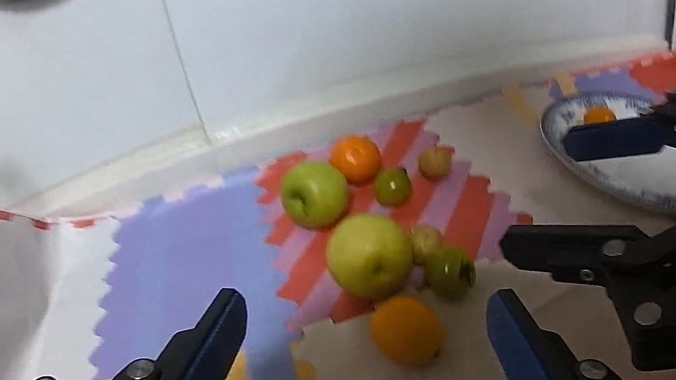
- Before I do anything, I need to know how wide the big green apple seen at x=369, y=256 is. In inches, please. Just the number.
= 2.0
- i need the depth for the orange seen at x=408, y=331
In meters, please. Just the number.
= 0.170
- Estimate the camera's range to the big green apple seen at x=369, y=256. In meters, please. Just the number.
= 0.198
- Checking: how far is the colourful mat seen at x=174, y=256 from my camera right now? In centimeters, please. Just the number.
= 27.4
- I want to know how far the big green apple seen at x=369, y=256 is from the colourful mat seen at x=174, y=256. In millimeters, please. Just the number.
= 174
